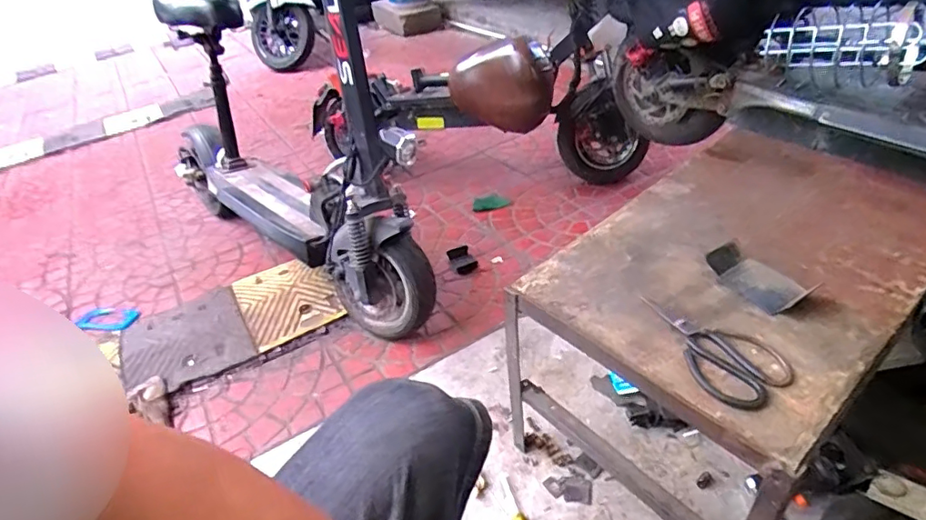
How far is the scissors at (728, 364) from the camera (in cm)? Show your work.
Opposite edges: (642, 297), (793, 382)
Real span across the view ≈ 18.2 cm
Span in the image = √((793 − 642)² + (382 − 297)²) = 173 px
Focal length ≈ 550 px
Distance from the camera = focal length × real span / span in the image = 550 × 18.2 / 173 = 57.9 cm
